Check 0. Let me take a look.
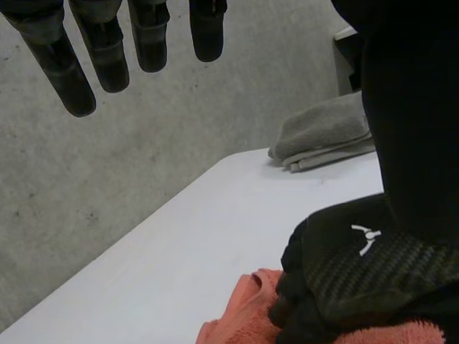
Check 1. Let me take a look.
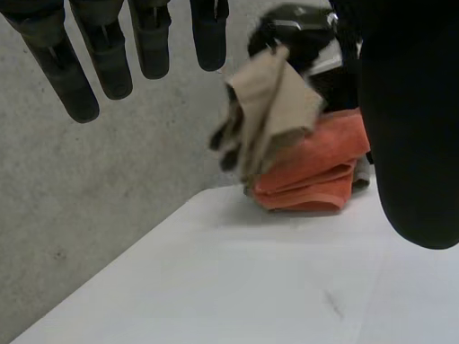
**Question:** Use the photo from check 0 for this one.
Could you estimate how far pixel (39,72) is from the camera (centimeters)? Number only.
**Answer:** 64.0

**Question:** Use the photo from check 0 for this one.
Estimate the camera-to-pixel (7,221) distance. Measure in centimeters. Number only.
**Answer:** 57.2

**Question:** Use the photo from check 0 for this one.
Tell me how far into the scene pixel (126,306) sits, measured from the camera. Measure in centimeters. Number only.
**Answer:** 46.7

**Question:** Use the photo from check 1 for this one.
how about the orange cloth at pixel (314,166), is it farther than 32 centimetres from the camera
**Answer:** yep

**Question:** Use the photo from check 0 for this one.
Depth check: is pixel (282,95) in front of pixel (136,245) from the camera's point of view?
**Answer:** nope

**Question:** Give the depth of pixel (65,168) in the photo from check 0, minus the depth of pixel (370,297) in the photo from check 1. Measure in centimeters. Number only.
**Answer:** 27.8

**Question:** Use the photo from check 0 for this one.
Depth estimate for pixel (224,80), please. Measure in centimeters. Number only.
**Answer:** 103.9

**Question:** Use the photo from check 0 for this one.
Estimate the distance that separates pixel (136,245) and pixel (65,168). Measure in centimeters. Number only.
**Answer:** 20.0

